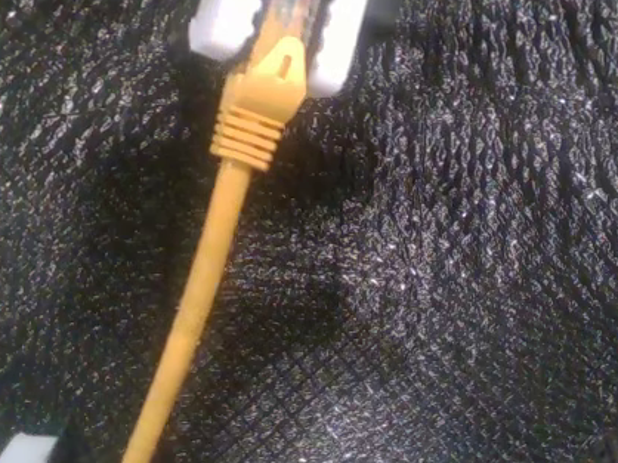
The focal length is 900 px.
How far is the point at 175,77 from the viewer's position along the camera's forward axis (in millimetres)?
434

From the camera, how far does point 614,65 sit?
0.45 metres

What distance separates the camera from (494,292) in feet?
1.42

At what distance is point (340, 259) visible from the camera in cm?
43.1

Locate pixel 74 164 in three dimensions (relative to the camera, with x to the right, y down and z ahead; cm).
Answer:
(-11.0, -3.1, 42.8)

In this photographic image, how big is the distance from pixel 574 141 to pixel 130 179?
21.7 cm

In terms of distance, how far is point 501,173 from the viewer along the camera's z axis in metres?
0.44

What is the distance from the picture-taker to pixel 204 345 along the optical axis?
0.42 metres

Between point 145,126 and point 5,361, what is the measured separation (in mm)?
125

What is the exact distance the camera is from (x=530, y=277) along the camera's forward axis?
435 millimetres

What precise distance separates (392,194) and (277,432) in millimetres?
125

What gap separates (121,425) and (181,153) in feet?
0.42

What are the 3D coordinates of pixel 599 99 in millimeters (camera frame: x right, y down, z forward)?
(146, -66, 448)

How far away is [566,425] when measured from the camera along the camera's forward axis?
0.43 metres

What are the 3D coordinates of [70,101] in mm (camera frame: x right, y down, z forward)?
(-112, -61, 431)

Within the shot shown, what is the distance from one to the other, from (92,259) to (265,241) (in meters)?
0.08

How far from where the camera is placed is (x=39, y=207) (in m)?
0.42

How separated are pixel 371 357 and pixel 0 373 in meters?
0.17
